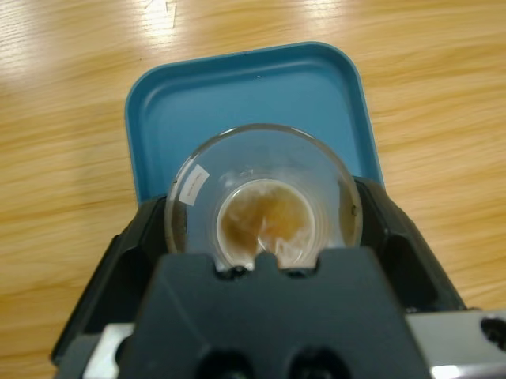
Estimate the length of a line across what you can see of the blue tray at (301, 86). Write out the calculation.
Real size ≈ 17.8 cm
Opposite edges: (127, 130), (367, 111)
Size in the image = √((367 - 127)² + (130 - 111)²) = 241 px
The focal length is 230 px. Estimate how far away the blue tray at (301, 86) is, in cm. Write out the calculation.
Distance from the camera = focal length × real size / size in the image = 230 × 17.8 / 241 = 17.0 cm
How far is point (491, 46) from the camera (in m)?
0.189
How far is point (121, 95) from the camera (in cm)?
18.6
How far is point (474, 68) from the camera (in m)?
0.188
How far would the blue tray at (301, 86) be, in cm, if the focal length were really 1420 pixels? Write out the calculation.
Distance from the camera = focal length × real size / size in the image = 1420 × 17.8 / 241 = 104.9 cm
